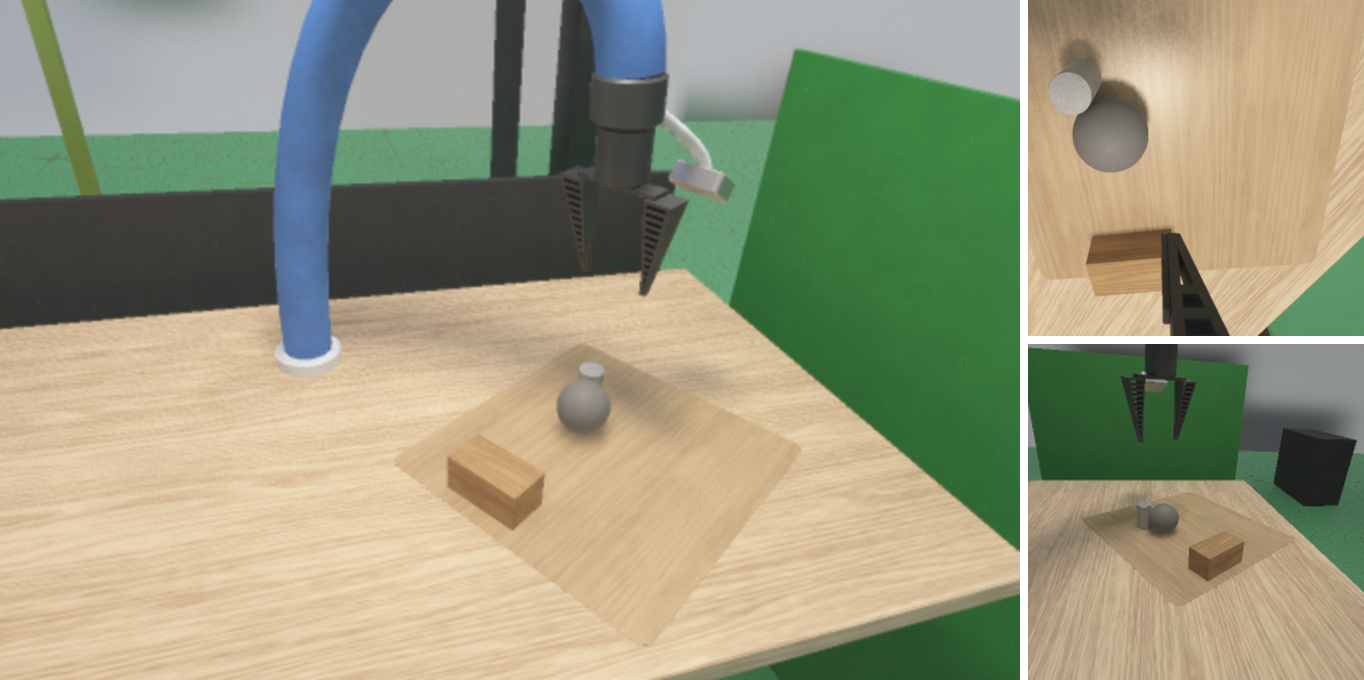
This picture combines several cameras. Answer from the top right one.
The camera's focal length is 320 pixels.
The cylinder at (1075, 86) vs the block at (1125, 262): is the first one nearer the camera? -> yes
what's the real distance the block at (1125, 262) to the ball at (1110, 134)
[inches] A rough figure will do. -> Close to 6 in.
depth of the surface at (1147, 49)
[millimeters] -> Looks like 274 mm.
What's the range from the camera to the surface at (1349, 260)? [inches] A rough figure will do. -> Depth: 59 in.
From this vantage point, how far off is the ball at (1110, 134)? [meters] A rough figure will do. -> About 0.24 m.
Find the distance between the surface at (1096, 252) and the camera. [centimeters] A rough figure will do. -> That's 34 cm.
